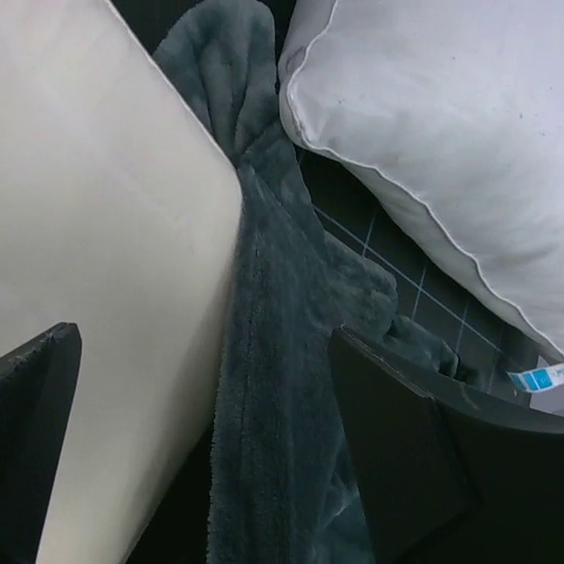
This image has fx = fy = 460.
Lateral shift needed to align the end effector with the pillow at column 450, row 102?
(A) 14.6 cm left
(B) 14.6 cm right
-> (B)
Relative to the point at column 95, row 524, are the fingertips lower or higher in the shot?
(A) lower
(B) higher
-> (B)
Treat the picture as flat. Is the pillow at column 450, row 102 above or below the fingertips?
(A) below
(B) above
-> (B)
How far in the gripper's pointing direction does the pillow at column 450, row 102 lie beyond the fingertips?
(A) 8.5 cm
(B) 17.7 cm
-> (B)
